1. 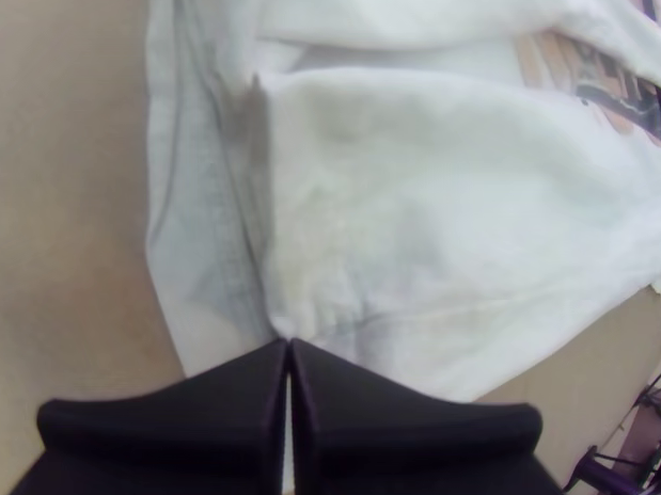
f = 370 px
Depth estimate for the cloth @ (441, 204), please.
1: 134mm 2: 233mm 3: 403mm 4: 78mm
1
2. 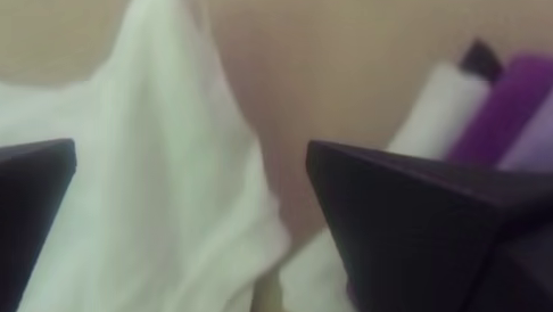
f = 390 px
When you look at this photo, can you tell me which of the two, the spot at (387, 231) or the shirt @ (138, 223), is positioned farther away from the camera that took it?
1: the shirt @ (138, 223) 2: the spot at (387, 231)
1
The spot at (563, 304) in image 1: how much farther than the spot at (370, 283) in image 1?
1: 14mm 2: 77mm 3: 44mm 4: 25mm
3
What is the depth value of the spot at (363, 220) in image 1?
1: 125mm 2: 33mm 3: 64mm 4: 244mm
1
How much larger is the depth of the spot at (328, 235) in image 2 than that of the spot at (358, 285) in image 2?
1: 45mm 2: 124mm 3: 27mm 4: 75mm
2
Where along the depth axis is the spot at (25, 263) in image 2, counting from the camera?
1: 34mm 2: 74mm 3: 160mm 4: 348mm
2
